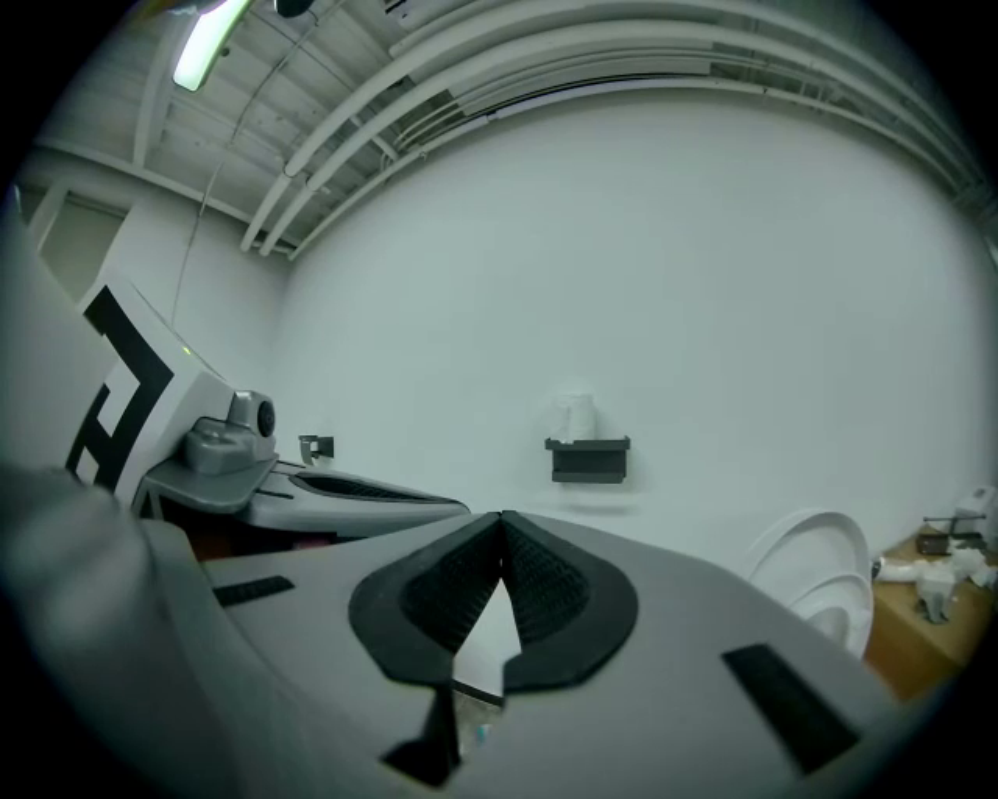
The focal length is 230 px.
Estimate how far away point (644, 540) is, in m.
0.453
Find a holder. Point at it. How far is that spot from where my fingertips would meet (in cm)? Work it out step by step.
Where the fingertips would meet: pixel (486, 507), depth ≈ 10.7 cm
Holder: pixel (588, 458), depth ≈ 51.9 cm
Forward = object depth - fingertip depth = 51.9 - 10.7 = 41.2 cm
Right of the fingertips ≈ 21.1 cm
Down from the fingertips ≈ 9.0 cm
Distance = √(forward² + right² + down²) = √(41.2² + 21.1² + 9.0²) = 47.2 cm
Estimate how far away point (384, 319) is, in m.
0.878
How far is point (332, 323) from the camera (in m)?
1.070
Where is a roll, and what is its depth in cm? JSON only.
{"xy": [579, 415], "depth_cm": 46.2}
